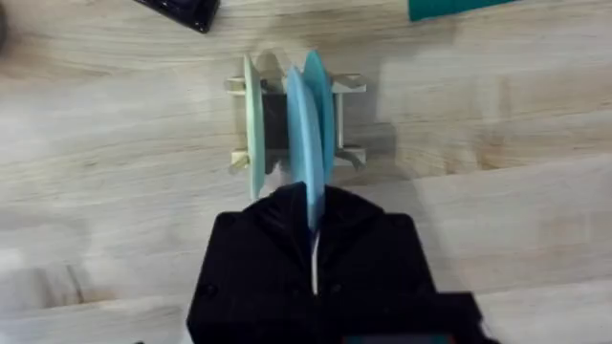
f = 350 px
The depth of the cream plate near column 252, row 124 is 22 cm.
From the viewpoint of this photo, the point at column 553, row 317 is 38 cm away.
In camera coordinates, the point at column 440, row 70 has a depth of 33 cm.
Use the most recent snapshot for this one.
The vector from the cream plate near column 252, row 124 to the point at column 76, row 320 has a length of 33 cm.
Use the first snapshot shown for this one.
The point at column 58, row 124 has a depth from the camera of 34 cm.
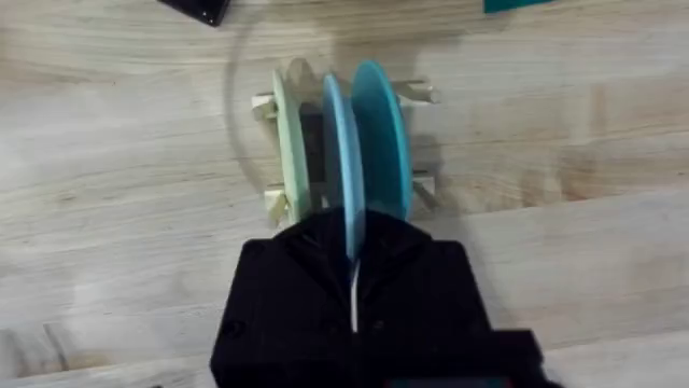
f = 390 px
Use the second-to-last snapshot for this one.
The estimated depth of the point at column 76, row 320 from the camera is 38 cm.
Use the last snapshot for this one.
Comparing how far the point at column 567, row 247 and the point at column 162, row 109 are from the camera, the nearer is the point at column 162, row 109.
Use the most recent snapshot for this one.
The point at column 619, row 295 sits 34 cm from the camera.
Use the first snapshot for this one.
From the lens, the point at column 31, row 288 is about 37 cm away.
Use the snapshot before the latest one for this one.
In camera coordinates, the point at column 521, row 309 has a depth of 38 cm.
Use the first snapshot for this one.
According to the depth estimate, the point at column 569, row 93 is 34 cm from the camera.
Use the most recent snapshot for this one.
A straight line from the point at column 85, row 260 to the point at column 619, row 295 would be 45 cm long.
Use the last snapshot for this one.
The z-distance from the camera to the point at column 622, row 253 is 33 cm.
